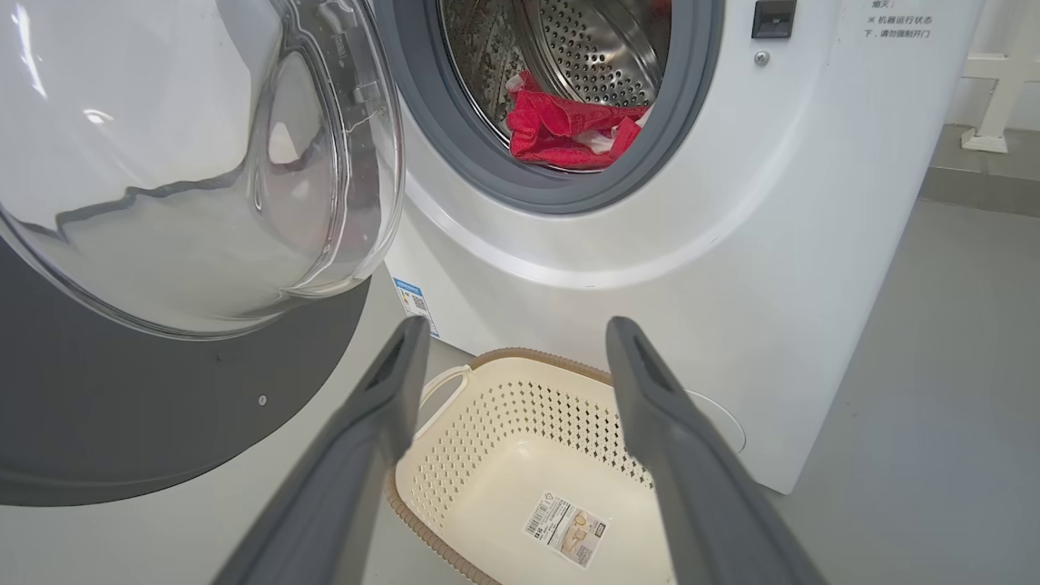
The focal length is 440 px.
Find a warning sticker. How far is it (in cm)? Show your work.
Location: (562, 527)
Endpoints: (534, 510), (596, 546)
Size in the image = √((596 - 534)² + (546 - 510)²) = 72 px
Physical size ≈ 6.9 cm
Distance = focal length · physical size / size in the image = 440 · 6.9 / 72 = 42.2 cm
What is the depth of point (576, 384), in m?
0.471
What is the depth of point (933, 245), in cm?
67.0
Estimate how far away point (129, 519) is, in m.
0.533
